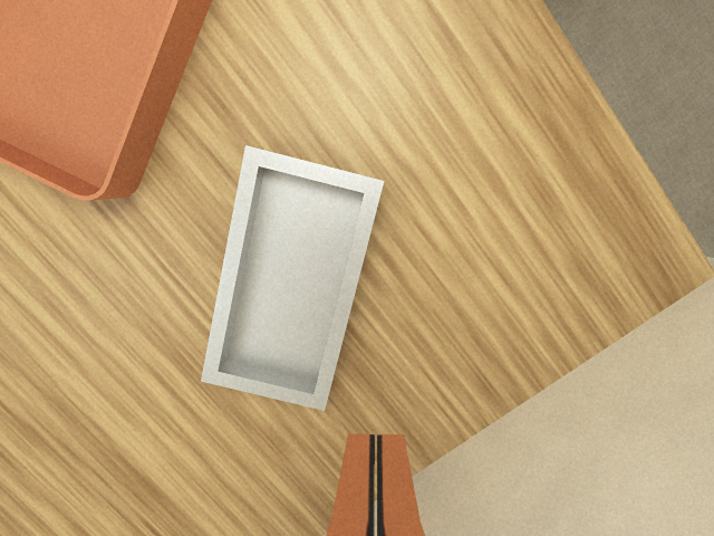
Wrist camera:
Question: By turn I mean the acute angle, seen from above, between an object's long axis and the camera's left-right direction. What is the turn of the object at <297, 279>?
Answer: About 76 deg.

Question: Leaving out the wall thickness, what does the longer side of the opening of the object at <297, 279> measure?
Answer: About 11 cm.

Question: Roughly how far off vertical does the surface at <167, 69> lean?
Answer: About 0 deg.

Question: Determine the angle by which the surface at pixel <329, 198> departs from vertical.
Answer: About 90 deg.

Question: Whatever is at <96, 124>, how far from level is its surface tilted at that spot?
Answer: About 0 deg.

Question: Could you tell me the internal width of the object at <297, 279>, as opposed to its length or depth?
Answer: About 5 cm.

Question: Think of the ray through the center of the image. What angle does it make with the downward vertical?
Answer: About 12 deg.

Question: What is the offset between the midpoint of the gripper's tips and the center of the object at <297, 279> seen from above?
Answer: About 5 cm.

